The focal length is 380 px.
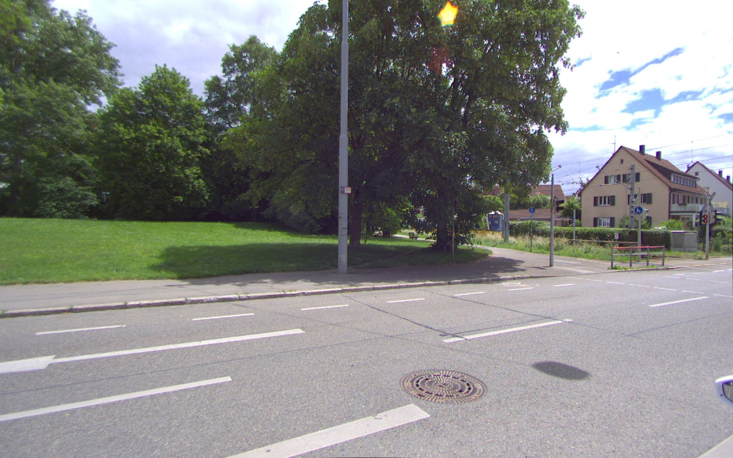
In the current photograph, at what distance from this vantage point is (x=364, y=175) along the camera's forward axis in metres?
16.3

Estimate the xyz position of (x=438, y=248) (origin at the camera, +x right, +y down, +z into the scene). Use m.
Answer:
(3.59, 0.84, 19.38)

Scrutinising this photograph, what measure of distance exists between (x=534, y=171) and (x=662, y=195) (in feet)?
133

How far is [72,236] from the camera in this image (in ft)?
59.5

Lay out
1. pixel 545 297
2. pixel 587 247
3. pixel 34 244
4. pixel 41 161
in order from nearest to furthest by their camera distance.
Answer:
pixel 545 297 → pixel 34 244 → pixel 587 247 → pixel 41 161

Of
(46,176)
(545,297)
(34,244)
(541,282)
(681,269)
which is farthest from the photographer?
(46,176)

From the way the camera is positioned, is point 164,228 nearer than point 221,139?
No

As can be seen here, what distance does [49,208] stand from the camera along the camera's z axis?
35.0m

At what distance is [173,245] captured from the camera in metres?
16.3

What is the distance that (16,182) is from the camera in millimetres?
36709

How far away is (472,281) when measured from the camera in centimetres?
1128

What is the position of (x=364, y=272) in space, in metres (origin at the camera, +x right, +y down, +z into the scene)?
(-0.17, 1.24, 12.01)

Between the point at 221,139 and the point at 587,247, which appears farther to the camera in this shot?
the point at 587,247

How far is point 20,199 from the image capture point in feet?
121

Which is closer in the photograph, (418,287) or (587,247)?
(418,287)

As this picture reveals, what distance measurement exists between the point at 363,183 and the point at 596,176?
49358mm

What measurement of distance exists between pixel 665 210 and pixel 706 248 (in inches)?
864

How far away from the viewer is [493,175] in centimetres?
1343

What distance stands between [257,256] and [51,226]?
16.6 m

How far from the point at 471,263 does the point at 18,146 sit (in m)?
39.8

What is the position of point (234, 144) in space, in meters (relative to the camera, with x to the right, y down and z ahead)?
(-6.42, -4.03, 17.98)

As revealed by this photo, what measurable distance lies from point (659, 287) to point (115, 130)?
38.5m

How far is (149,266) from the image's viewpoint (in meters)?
11.2
